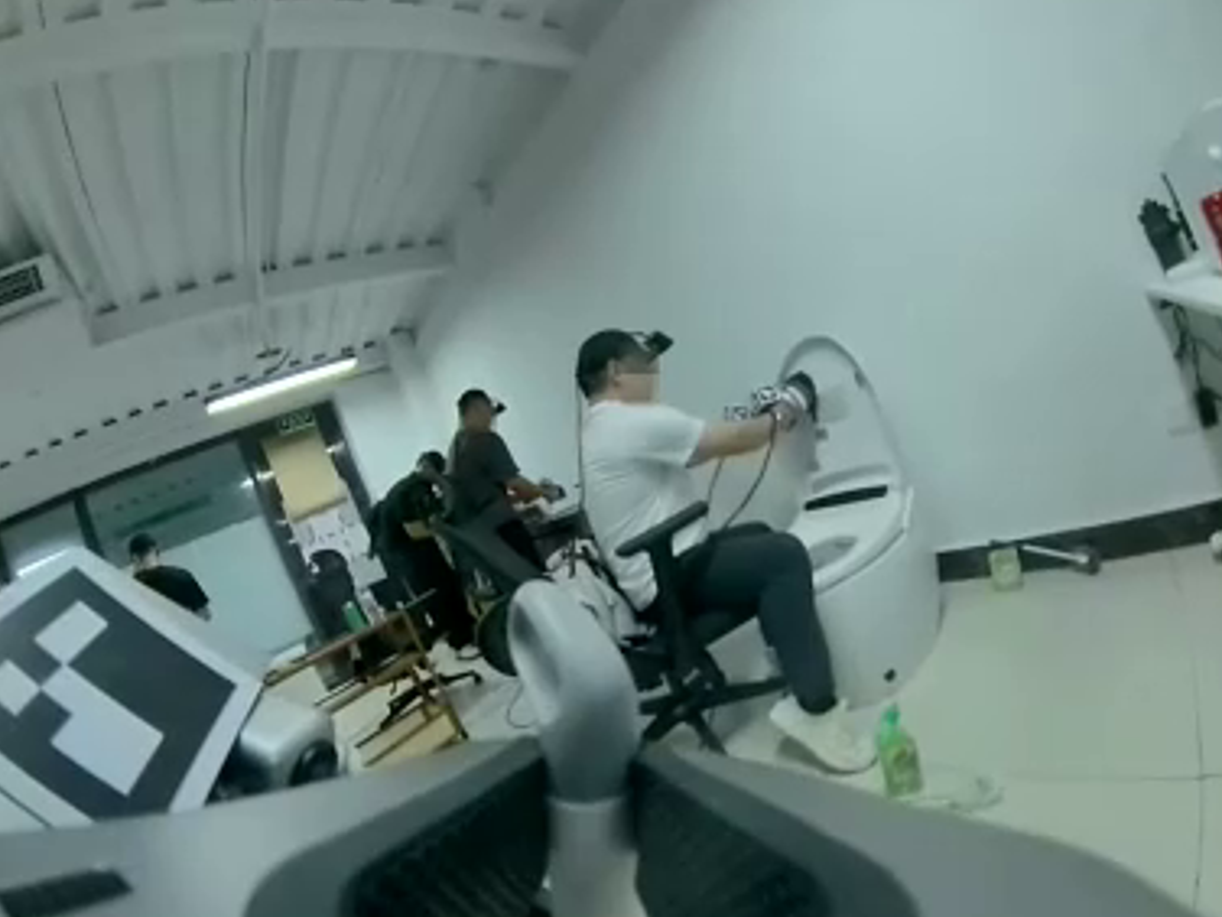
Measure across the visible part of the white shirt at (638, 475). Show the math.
True span ≈ 49.1 cm
Edge pixels: (627, 595), (645, 404)
Apparent span = √((645 − 627)² + (595 − 404)²) = 192 px
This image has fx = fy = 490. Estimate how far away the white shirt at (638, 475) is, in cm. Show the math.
Depth = focal length × true span ÷ apparent span = 490 × 49.1 ÷ 192 = 125.3 cm
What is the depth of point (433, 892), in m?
0.065
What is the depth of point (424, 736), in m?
2.102
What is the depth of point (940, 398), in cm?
140.1
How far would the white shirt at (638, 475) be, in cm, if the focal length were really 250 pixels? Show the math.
Depth = focal length × true span ÷ apparent span = 250 × 49.1 ÷ 192 = 63.9 cm
